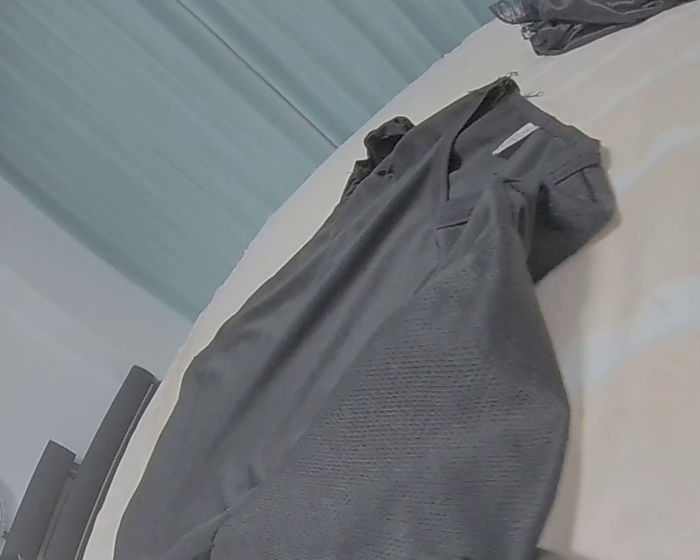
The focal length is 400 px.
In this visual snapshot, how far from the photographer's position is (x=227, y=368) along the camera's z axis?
444mm

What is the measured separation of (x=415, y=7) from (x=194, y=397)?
1545 millimetres

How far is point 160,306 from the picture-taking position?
8.712 ft

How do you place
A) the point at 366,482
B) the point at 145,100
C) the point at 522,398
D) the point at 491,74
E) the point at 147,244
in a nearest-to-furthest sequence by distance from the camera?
the point at 522,398, the point at 366,482, the point at 491,74, the point at 145,100, the point at 147,244

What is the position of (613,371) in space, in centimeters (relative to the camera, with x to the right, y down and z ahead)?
(6.6, 2.2, 8.4)

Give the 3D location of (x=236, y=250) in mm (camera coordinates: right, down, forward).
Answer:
(-655, -175, 2379)

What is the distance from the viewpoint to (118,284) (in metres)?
2.522

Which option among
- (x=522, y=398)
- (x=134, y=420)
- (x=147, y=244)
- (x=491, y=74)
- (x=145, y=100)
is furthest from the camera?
(x=147, y=244)

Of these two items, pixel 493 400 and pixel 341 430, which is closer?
pixel 493 400

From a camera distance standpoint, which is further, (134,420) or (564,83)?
(134,420)

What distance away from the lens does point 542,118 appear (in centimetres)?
22.0

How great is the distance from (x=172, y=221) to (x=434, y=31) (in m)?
1.696

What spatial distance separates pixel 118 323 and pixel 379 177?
8.368 feet

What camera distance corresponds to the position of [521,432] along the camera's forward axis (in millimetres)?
110

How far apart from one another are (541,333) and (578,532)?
73mm

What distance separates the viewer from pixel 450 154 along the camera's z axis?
10.98 inches

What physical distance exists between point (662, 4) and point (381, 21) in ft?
4.896

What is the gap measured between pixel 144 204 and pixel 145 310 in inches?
27.11

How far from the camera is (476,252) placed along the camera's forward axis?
0.159m

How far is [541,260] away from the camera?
0.445ft

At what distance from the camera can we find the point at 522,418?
0.368 feet

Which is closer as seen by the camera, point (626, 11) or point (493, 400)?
point (493, 400)

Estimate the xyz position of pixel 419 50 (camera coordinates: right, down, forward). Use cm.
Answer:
(22.5, -91.9, 149.9)
